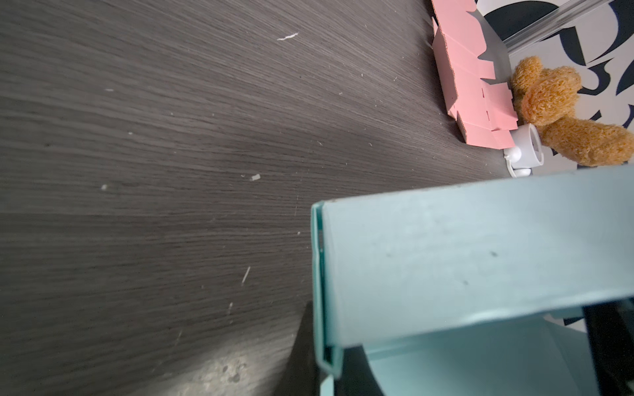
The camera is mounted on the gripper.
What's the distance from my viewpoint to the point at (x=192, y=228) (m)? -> 0.122 meters
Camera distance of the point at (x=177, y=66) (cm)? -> 13.2 centimeters
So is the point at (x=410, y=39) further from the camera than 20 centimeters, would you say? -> yes
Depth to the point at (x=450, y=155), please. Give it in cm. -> 31.3 centimeters
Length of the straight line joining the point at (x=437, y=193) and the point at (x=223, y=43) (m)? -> 0.161 meters
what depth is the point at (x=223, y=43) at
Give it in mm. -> 150 millimeters
